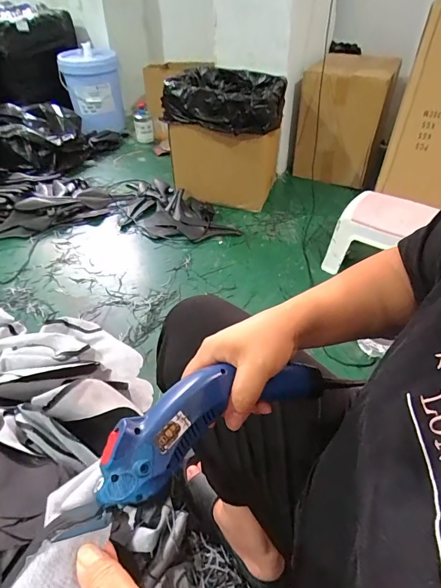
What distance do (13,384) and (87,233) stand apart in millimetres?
711

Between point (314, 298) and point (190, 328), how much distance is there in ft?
0.688

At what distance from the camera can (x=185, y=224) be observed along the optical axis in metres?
1.370

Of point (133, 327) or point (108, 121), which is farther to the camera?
point (108, 121)

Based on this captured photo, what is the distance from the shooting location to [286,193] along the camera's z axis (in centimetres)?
153.3

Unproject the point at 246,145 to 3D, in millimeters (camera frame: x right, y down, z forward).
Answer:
(93, -526, 1320)

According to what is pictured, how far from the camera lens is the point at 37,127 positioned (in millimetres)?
1608

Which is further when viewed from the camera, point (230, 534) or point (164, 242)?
point (164, 242)

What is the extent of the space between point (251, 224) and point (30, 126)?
1064 mm

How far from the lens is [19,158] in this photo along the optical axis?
164.4cm

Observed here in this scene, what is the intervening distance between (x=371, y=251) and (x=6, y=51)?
5.442ft

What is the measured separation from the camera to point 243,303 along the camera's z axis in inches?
43.72

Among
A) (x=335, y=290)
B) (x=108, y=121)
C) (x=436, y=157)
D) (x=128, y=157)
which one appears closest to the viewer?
(x=335, y=290)

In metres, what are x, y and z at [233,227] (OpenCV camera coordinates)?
(0.047, -0.246, 1.381)

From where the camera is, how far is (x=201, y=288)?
115.2cm

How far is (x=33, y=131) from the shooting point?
5.263 ft

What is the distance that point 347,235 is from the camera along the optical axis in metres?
1.087

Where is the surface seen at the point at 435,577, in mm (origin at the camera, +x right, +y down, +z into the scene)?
(104, 136, 179)

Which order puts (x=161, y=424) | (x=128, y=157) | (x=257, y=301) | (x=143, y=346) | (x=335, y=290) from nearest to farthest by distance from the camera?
(x=161, y=424) → (x=335, y=290) → (x=143, y=346) → (x=257, y=301) → (x=128, y=157)

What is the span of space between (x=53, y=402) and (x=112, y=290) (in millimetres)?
487

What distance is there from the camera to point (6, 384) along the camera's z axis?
76.7 cm

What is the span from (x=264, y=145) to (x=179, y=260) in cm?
52.2
